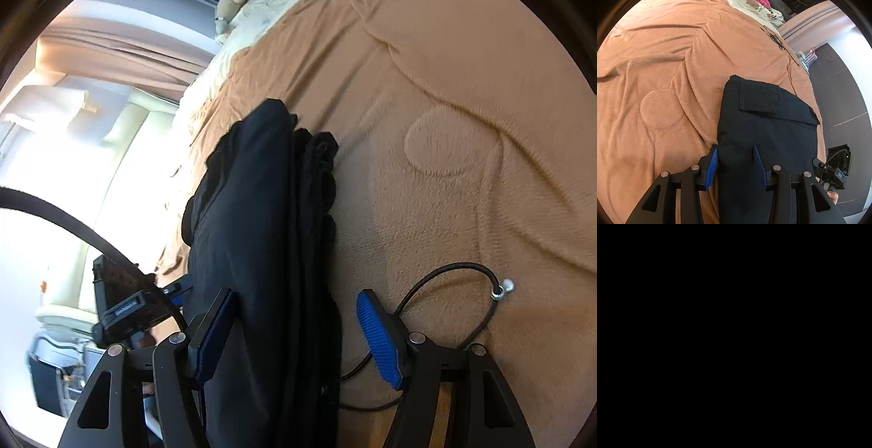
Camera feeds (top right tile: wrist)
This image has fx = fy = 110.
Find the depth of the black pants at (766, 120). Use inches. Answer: Approximately 5.4 in.
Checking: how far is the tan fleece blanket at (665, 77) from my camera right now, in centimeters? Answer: The camera is 9.7 cm from the tan fleece blanket at (665, 77).
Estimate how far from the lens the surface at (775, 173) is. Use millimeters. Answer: I'd estimate 67 mm.
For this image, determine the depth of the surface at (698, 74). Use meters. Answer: About 0.119 m.
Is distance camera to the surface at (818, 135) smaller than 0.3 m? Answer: No
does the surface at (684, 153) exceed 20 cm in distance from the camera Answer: No
